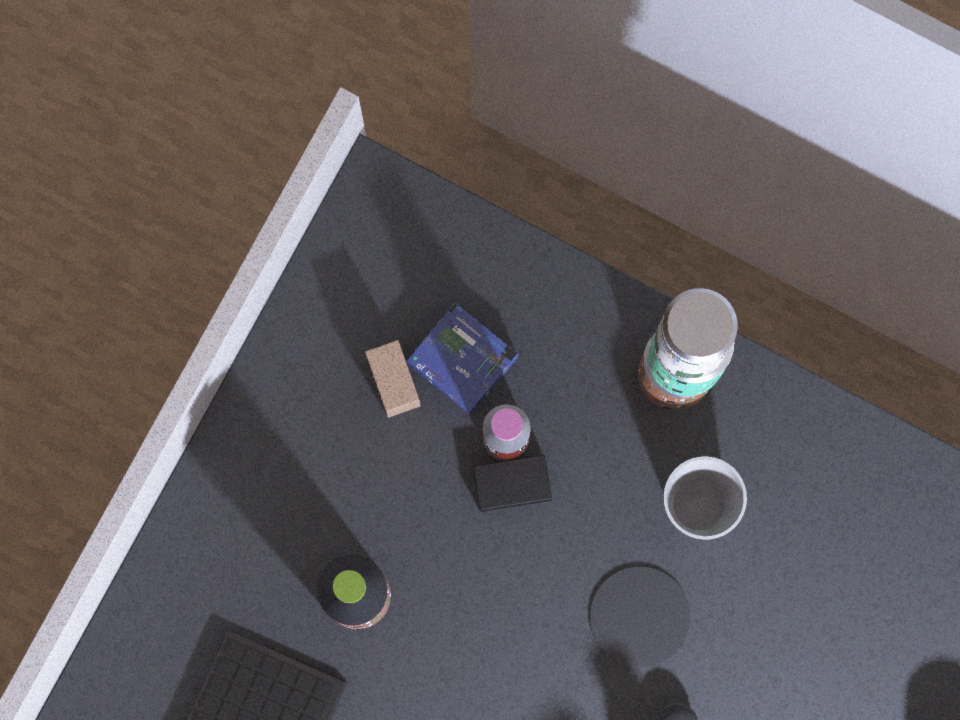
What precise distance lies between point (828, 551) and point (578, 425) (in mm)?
278

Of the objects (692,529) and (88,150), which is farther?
(88,150)

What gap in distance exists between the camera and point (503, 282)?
2.825 metres

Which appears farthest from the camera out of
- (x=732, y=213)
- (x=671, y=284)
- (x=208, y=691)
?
(x=671, y=284)

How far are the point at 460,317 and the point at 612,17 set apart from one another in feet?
1.288

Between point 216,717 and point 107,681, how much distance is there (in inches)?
4.57

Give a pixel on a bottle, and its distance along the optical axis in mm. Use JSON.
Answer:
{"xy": [506, 432], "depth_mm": 2680}

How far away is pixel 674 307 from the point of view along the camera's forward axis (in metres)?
2.475

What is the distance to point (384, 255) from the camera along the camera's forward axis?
111.36 inches

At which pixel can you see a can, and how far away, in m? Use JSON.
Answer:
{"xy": [695, 333], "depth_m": 2.472}

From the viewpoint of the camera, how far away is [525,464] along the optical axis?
277.4cm

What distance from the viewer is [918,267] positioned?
3310mm

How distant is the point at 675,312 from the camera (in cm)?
247.4

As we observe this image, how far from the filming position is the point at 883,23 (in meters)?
2.511

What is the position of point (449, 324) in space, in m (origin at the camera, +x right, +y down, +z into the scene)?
(-0.030, -0.035, 2.792)

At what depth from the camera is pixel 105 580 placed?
2.750 meters

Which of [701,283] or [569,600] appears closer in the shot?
[569,600]

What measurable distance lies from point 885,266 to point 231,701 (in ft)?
3.511

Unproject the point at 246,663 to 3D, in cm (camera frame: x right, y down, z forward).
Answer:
(-23.0, 29.8, 275.7)
